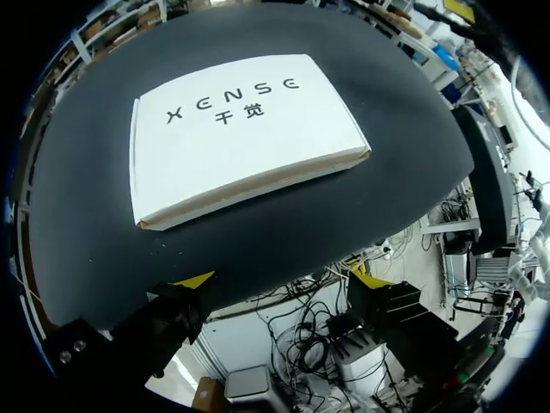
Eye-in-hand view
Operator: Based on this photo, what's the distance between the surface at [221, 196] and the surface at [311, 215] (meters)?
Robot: 0.082 meters
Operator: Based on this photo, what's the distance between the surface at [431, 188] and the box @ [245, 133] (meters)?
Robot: 0.267 meters
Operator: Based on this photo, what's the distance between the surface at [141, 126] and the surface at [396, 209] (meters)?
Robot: 0.275 meters
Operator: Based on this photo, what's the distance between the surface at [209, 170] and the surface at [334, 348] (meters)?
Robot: 0.977 meters
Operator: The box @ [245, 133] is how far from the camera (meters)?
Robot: 0.121 meters
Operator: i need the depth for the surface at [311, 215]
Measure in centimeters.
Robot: 16.3 centimeters
